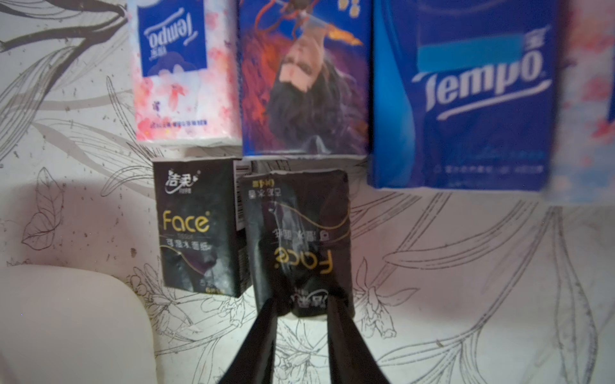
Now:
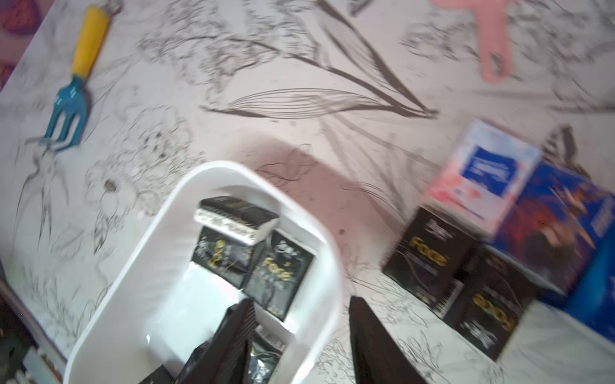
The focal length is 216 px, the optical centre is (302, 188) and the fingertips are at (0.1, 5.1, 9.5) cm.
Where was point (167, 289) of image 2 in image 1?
out of view
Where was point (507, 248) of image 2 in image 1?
[259, 144]
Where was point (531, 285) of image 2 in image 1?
[323, 174]
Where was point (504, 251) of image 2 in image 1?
[258, 151]
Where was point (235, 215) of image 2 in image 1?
out of view
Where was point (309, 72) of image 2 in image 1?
out of view
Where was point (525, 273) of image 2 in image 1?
[302, 164]
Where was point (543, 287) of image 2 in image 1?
[336, 166]
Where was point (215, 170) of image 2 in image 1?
out of view
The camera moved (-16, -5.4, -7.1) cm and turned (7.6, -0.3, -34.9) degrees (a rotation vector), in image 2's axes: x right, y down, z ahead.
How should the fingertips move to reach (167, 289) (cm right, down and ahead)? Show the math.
Match in image 1: out of view, so can't triangulate
Depth by eye ≈ 23.3 cm
Right of the camera ≈ -14.6 cm
Down from the camera ≈ 10.2 cm
Offset = (right, down, depth) - fingertips = (-14.6, 10.2, 23.3) - (0.1, 5.1, 9.5) = (-14.7, 5.1, 13.8) cm
Would closing now pinch that exact spot? no
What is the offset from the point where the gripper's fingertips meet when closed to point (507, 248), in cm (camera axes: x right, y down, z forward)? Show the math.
Match in image 1: (259, 144)
Lens distortion: small
Corrected for the turn = (259, 144) rotated by (-7.6, 0.3, 34.9) degrees = (285, 156)
Shift in x = 285 - 507 = -222 px
Pixels from centre = 285 - 302 = -17 px
Depth = (focal length * move right - pixels from centre * move ahead) / shift = (216 * (-16) - (-17) * (-7.1)) / (-222) = (-3456 - 120.7) / (-222) = -3576.7 / (-222) = 16.1 cm
Right of the camera ≈ 15.3 cm
Down from the camera ≈ 4.2 cm
Offset = (right, down, depth) - fingertips = (15.3, 4.2, 16.1) - (0.1, 5.1, 9.5) = (15.2, -0.9, 6.6) cm
Would closing now pinch that exact spot? no
